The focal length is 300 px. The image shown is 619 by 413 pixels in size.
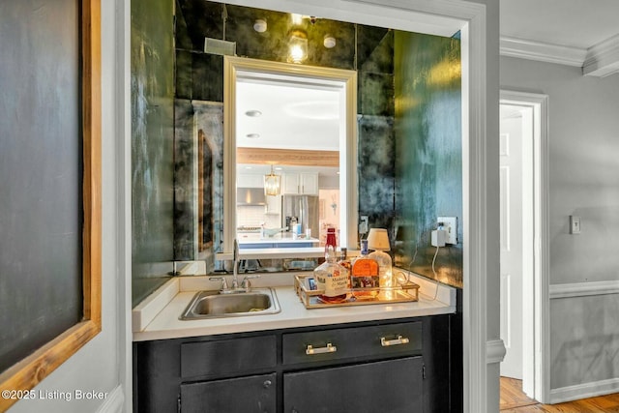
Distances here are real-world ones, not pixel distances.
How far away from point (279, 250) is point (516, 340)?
2.08 metres

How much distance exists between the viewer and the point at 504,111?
2451mm

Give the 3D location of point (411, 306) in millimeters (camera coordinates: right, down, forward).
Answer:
(473, 462, 1404)

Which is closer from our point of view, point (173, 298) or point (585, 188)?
point (173, 298)

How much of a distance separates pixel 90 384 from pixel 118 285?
0.85 feet

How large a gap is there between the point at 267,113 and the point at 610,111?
3335 millimetres

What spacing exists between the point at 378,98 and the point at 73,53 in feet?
5.42

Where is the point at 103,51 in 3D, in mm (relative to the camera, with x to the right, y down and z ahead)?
(-560, -422, 826)

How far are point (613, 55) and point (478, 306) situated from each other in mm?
2134

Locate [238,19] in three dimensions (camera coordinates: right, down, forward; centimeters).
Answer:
(-42, -110, 178)

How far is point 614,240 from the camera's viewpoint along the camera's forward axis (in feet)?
7.54

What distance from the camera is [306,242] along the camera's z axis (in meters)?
4.11

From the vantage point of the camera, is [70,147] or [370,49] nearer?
[70,147]

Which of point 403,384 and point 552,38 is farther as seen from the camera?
point 552,38

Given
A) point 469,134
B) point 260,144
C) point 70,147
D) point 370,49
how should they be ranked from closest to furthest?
point 70,147 < point 469,134 < point 370,49 < point 260,144

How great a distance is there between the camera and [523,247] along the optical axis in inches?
89.5

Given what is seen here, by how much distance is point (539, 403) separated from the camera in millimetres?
2172

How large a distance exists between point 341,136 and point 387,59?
1.94 feet

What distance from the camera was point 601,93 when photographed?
7.57 feet

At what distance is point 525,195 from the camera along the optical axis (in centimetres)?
224

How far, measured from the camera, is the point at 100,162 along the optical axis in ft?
2.60

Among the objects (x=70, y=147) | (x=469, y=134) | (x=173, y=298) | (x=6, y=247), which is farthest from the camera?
(x=173, y=298)

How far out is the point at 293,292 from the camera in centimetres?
165
